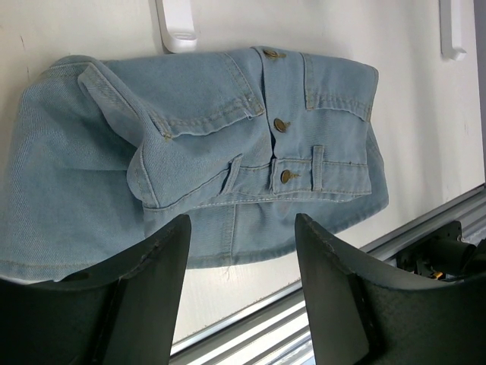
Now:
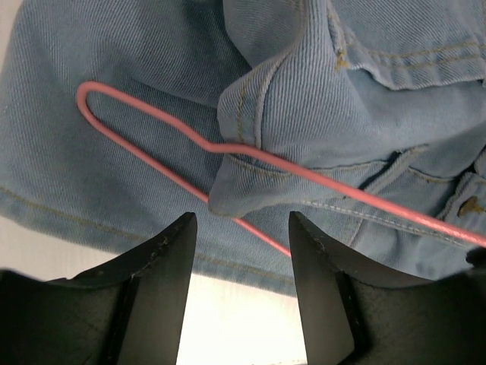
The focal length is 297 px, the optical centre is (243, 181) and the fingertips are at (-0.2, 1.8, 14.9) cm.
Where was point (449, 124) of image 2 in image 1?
[241, 141]
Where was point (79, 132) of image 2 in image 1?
[46, 213]
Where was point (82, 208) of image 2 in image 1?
[60, 259]
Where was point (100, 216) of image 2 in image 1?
[72, 259]
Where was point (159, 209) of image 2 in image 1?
[106, 241]
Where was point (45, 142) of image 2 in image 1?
[27, 229]
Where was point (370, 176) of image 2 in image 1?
[224, 179]
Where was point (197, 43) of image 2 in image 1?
[98, 138]
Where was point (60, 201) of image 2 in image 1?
[45, 259]
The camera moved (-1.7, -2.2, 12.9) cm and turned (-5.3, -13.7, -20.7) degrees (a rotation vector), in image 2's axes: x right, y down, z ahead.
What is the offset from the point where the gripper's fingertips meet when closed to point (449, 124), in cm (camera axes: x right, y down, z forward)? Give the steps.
Match in image 1: (241, 141)
Lens distortion: small
Without the rotation = (241, 141) rotated by (5.3, 13.7, 20.7) degrees = (333, 126)
Disparity in x = 333 - 449 = -116 px
Pixels from centre = 333 - 243 = 90 px
Depth = (focal length × move right - pixels from centre × move ahead) / disparity = (297 × (-1.7) - 90 × 12.9) / (-116) = (-504.9 - 1161) / (-116) = -1665.9 / (-116) = 14.4 cm
Right of the camera ≈ 10.2 cm
Down from the camera ≈ -2.8 cm
From the fingertips = (right, down, depth) - fingertips = (10.2, -2.8, 14.4) - (-0.2, 1.8, 14.9) = (10.4, -4.6, -0.5) cm
Between the fingers? no
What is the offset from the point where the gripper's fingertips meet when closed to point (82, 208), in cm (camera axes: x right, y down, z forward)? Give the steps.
Match in image 1: (60, 259)
Lens distortion: small
Without the rotation = (60, 259) rotated by (5.3, 13.7, 20.7) degrees = (138, 175)
Disparity in x = 138 - 82 = 56 px
Pixels from centre = 138 - 243 = -105 px
Depth = (focal length × move right - pixels from centre × move ahead) / disparity = (297 × (-1.7) - (-105) × 12.9) / 56 = (-504.9 - (-1354.5)) / 56 = 849.6 / 56 = 15.2 cm
Right of the camera = (x - centre x) × depth / focal length = (82 - 243) × 15.2 / 297 = -8.2 cm
Down from the camera = (y - centre y) × depth / focal length = (208 - 181) × 15.2 / 297 = 1.4 cm
From the fingertips = (right, down, depth) - fingertips = (-8.2, 1.4, 15.2) - (-0.2, 1.8, 14.9) = (-8.0, -0.4, 0.3) cm
Between the fingers? no
